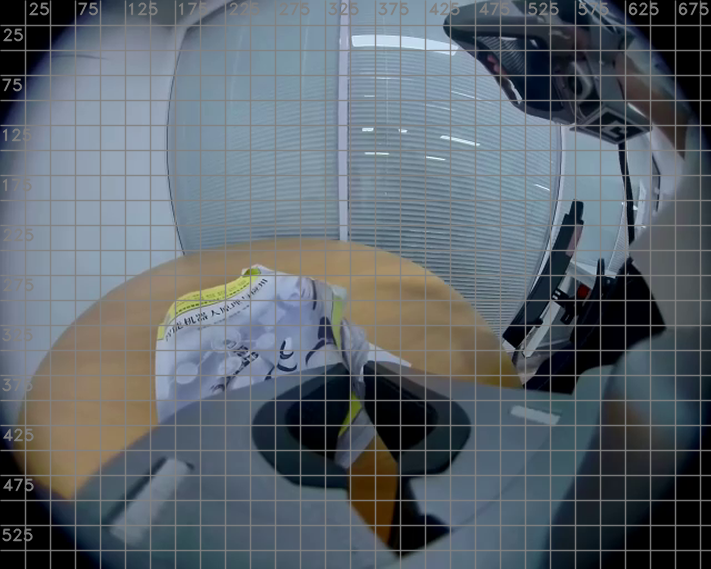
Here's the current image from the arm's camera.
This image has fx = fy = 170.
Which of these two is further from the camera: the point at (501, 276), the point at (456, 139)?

The point at (501, 276).

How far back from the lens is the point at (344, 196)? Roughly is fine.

Approximately 618 mm.

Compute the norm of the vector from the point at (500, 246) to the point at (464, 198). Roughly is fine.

Approximately 299 mm.

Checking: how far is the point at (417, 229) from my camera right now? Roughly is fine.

Approximately 660 mm.

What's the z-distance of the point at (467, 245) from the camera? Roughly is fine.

Approximately 659 mm.

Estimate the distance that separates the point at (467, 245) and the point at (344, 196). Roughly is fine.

Approximately 569 mm.

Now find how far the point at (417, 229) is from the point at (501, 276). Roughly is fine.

Approximately 527 mm.

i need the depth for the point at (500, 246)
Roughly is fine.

Approximately 640 mm.

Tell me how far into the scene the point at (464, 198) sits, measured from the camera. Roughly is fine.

Approximately 580 mm.

